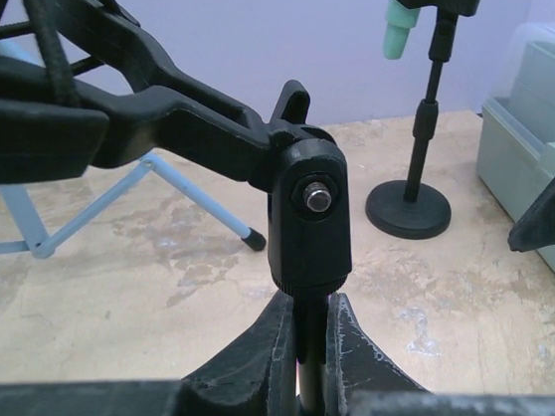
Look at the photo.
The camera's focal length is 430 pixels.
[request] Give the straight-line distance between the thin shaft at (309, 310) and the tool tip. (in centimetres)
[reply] 3.2 cm
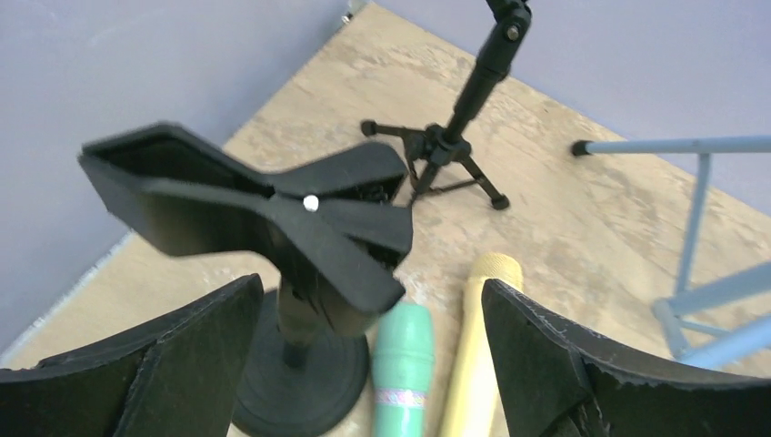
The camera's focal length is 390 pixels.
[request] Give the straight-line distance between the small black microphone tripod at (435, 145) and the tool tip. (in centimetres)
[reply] 18.4 cm
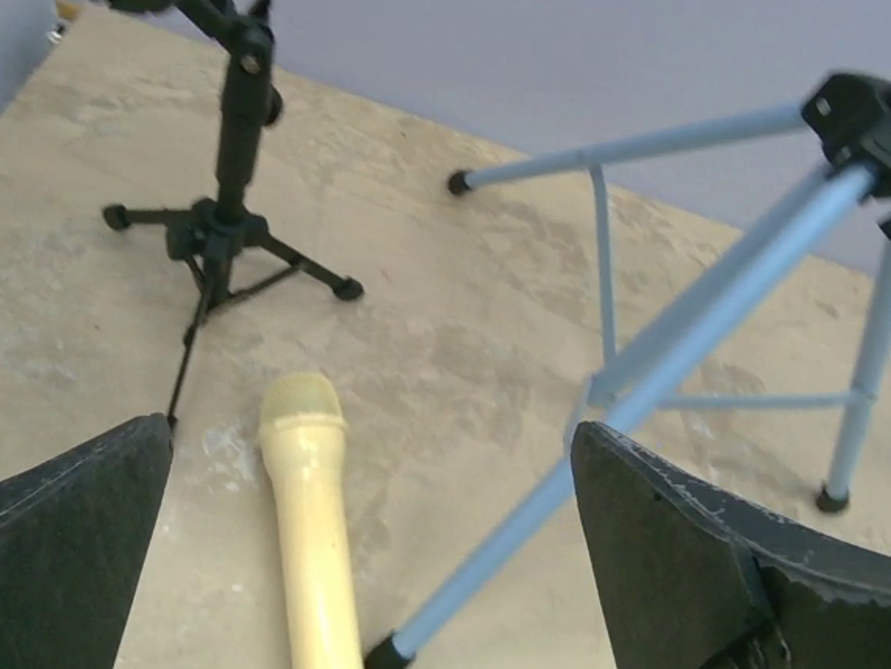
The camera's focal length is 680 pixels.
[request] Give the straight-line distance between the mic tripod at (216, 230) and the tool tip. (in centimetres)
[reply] 22.0 cm
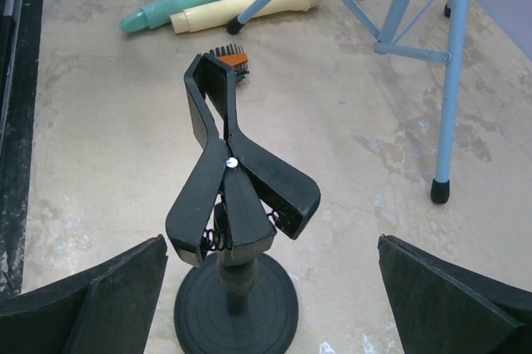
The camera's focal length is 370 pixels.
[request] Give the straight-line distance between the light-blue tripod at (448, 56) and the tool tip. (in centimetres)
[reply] 29.4 cm
